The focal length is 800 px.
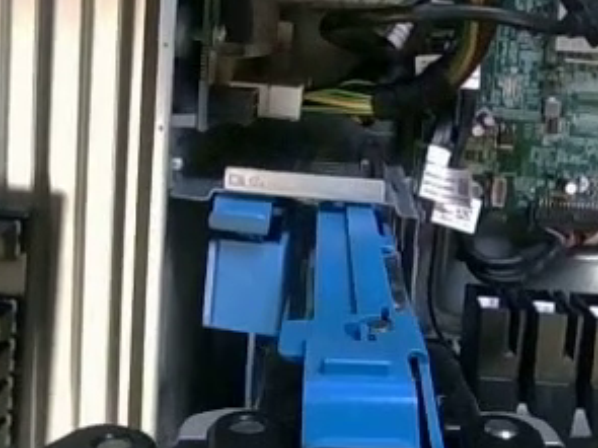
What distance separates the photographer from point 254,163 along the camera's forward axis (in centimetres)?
22.8

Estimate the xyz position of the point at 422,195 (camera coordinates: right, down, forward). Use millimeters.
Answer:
(46, -11, 295)

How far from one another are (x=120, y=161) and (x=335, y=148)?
0.131 metres

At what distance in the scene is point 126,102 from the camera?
377mm

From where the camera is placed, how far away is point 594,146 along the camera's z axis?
34.9cm

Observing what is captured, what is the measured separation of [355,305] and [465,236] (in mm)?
211

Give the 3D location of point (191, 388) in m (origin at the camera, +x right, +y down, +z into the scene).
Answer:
(-0.037, 0.056, 0.279)

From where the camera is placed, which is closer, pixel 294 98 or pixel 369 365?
pixel 369 365

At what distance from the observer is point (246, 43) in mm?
248

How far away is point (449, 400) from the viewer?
12.8cm

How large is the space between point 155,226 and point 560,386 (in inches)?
6.47

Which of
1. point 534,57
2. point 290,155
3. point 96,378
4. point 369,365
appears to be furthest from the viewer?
point 96,378

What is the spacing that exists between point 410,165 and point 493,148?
0.069 meters

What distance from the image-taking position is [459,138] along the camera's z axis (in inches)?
11.87

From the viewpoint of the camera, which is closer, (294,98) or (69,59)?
(294,98)

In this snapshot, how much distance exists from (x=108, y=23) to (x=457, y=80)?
17.8cm

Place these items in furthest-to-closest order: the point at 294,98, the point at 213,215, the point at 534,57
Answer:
1. the point at 534,57
2. the point at 294,98
3. the point at 213,215

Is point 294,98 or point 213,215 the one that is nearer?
point 213,215

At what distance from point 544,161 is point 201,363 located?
0.176m

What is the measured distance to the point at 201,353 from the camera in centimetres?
27.7

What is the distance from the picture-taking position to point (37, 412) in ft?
1.331

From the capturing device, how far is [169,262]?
22.9 cm

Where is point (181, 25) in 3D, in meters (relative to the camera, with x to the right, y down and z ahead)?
(-0.031, -0.053, 0.208)
